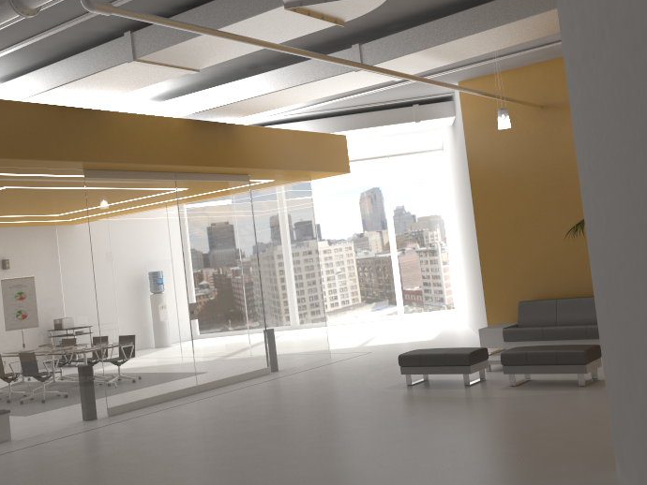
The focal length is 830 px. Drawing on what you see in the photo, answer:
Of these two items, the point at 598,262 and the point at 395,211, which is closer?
the point at 598,262

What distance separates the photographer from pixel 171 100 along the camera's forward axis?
39.7 ft

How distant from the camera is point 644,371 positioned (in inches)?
200

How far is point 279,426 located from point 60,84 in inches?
185

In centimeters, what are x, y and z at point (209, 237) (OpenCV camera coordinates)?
(-176, -8, 1272)

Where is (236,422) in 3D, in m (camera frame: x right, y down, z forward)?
(-0.99, 2.05, 9.44)

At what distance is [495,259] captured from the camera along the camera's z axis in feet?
46.0

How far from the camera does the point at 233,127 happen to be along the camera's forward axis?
12.7 metres

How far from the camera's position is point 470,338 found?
15.8 m

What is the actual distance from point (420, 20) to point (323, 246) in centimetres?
1274

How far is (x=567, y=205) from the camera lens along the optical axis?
13.3 metres

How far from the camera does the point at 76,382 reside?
10.4m

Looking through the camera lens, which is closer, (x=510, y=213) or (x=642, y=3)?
(x=642, y=3)

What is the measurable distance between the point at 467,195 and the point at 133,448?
8421 millimetres

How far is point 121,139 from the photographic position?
10781mm

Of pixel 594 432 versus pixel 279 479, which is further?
pixel 594 432

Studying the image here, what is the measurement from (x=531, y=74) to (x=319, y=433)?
7.66m

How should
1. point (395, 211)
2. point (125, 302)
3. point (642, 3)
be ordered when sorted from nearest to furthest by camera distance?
point (642, 3), point (125, 302), point (395, 211)

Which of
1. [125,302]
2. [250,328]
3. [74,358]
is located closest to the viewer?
[74,358]

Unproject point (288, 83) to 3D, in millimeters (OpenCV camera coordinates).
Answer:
(-463, -2081, 10855)

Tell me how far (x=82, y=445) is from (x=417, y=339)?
350 inches

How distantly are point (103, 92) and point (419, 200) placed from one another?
13308 millimetres

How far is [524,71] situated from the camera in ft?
44.6
